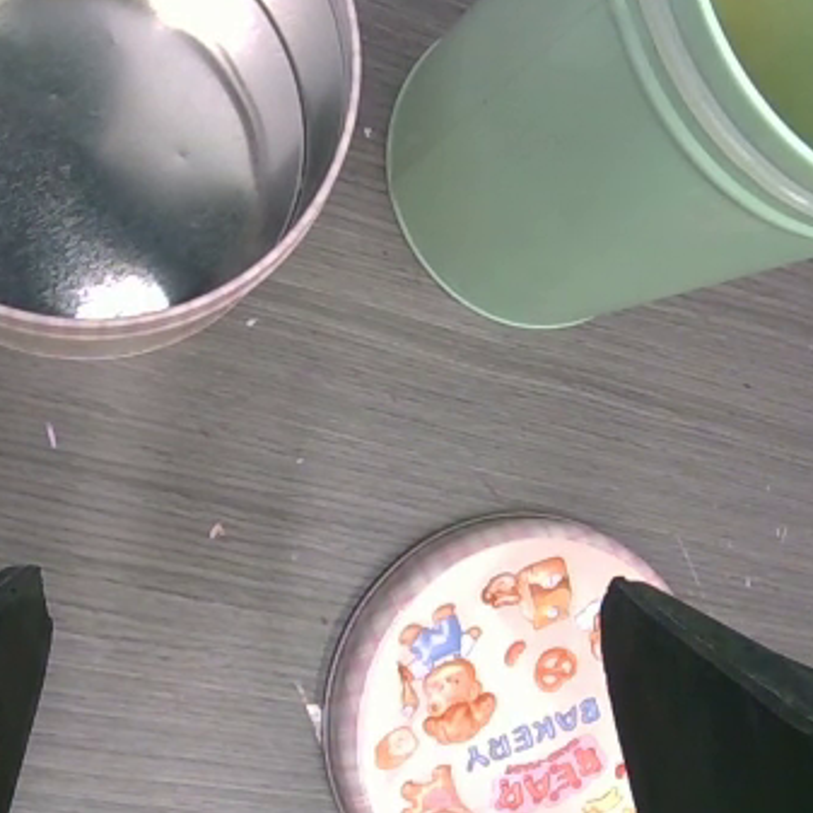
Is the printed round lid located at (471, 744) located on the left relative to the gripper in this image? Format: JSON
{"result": false}
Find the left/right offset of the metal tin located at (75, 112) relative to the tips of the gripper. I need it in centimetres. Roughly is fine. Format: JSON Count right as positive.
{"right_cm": -7}
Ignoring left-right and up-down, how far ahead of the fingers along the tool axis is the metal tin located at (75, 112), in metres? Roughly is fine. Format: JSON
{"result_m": 0.18}
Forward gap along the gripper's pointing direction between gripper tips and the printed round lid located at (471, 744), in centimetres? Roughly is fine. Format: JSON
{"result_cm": 5}
